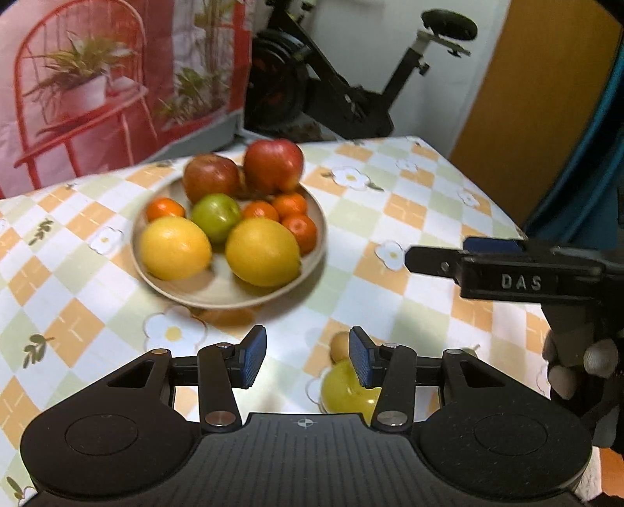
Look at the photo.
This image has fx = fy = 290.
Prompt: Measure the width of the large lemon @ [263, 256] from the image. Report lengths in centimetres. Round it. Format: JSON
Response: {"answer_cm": 6}

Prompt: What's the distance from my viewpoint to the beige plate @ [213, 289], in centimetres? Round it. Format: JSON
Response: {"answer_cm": 25}

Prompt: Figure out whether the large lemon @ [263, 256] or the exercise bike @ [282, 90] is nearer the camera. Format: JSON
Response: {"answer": "large lemon"}

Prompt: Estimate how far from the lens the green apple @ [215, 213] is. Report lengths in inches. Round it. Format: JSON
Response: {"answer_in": 10}

